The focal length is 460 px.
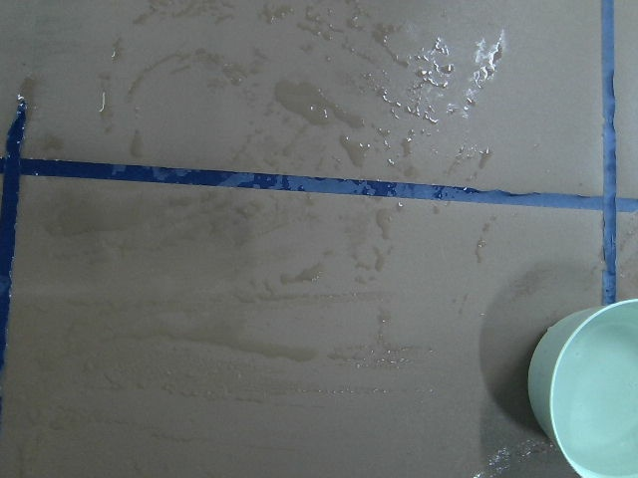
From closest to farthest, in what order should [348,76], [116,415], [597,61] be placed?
[116,415] < [348,76] < [597,61]

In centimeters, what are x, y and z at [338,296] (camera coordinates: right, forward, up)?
(1.2, 30.2, -3.6)

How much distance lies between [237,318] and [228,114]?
132 mm

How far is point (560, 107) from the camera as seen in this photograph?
0.326 meters

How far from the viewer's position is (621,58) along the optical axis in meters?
0.333

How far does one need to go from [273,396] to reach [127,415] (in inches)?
3.54

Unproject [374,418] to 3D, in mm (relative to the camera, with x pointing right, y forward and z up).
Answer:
(36, 301, -115)

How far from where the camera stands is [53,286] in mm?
283

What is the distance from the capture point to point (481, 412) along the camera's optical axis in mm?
309

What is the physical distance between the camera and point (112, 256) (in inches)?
11.32

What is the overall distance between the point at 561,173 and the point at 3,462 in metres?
0.404

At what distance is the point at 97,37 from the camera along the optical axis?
29.3cm

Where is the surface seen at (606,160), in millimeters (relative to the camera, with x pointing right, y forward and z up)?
(204, 328, 57)

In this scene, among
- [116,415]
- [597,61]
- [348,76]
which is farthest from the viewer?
[597,61]

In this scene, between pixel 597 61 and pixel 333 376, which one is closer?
pixel 333 376

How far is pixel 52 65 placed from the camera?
28.9 cm

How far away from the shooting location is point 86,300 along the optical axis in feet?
0.934

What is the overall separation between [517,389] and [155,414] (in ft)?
0.777

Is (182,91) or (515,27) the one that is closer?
(182,91)

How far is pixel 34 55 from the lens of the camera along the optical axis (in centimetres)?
28.8

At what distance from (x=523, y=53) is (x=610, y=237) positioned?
0.470 ft

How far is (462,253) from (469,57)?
13.6 centimetres

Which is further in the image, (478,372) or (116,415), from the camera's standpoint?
(478,372)
